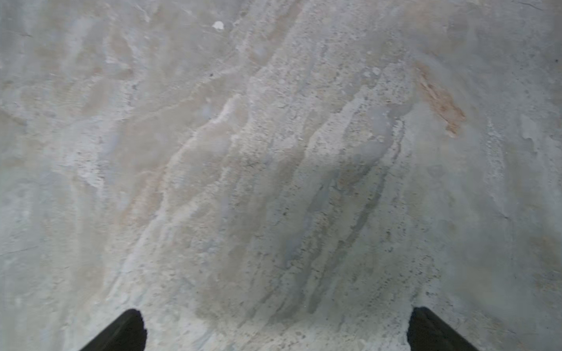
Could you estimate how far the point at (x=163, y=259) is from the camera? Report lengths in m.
About 0.159 m.
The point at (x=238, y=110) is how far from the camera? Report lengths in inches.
About 7.3 in.
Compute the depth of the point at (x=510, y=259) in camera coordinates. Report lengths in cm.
About 17.1 cm.
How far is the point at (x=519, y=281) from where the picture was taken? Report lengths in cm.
About 16.8 cm.
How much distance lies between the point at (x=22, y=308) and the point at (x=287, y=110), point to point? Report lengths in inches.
About 7.7 in.
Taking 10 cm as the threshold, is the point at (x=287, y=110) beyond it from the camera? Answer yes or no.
Yes.
